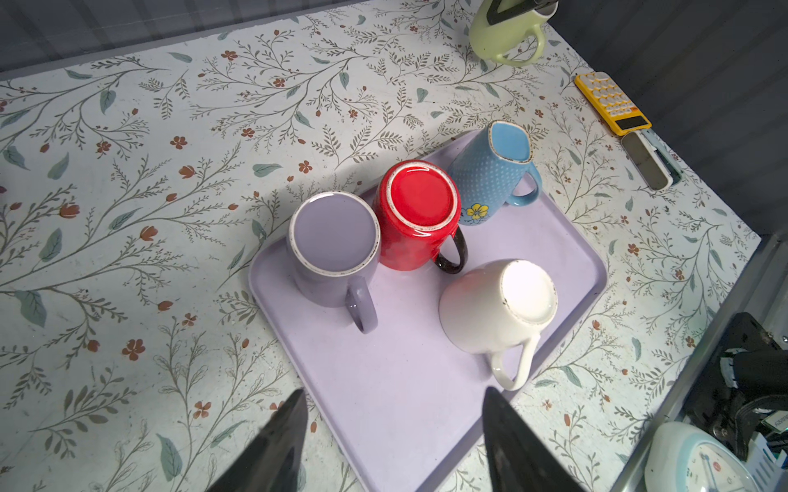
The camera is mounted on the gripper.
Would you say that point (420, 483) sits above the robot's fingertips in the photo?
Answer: No.
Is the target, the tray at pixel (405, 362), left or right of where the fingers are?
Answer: Right, as far as I can tell.
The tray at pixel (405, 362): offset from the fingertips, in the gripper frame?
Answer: Using the gripper's own axes, the move from the fingertips to the tray at pixel (405, 362) is 0.6 inches to the right, 5.5 inches down and 5.7 inches forward.
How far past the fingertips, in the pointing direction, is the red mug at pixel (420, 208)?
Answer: Close to 7.2 inches.
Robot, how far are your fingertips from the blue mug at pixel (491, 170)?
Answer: Roughly 9.7 inches.
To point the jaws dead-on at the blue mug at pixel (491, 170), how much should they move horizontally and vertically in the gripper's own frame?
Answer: Move the gripper 4.0 inches to the right and 1.0 inches up.
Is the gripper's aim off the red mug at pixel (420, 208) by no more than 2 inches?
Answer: Yes
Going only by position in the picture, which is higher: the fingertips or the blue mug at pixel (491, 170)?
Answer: In the picture, the blue mug at pixel (491, 170) appears higher than the fingertips.
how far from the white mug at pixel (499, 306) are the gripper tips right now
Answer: About 6.2 inches straight-line.
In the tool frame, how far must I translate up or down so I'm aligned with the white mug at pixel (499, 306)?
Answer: Go 2.1 inches down.
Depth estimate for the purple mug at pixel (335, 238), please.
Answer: 9.0 inches.
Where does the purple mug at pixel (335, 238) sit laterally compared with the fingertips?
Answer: Should be 1.8 inches to the left.
